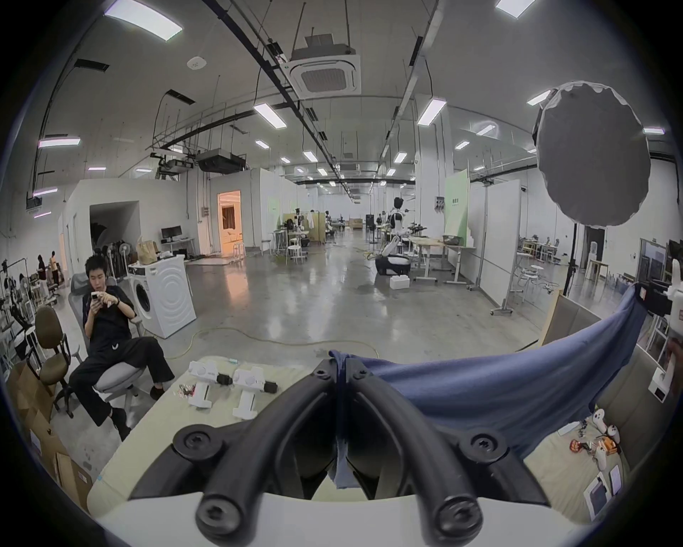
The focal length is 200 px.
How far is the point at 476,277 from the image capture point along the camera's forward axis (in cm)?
310.2

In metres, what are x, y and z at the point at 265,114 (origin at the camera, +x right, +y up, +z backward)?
(-1.505, 3.194, -3.029)

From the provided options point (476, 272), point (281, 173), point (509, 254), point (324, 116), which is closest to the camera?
point (509, 254)

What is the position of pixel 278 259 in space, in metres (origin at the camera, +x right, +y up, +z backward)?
(-1.786, 0.440, -5.520)

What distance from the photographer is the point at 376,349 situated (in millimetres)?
1734

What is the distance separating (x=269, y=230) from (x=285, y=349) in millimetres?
5648

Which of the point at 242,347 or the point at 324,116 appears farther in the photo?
the point at 324,116

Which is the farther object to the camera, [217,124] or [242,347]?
[217,124]

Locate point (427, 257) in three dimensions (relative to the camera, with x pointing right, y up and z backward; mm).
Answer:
(1640, 324, -3618)

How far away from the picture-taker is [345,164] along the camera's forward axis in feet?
22.143

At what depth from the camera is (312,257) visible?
5.598 metres

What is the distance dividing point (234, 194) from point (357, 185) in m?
4.365

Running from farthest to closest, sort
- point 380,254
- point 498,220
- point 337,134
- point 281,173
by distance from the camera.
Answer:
point 281,173
point 337,134
point 380,254
point 498,220

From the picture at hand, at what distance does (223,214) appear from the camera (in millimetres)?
6320

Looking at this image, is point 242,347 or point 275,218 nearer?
point 242,347

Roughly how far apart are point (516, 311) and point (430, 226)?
3.514 m

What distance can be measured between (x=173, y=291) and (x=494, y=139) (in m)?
9.304

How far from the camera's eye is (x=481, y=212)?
281.7 centimetres

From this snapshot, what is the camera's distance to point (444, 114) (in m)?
4.295

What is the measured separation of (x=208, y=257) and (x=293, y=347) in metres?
5.837

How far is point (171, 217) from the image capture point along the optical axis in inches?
193.84

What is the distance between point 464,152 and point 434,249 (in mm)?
3919

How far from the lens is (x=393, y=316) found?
2.366 meters
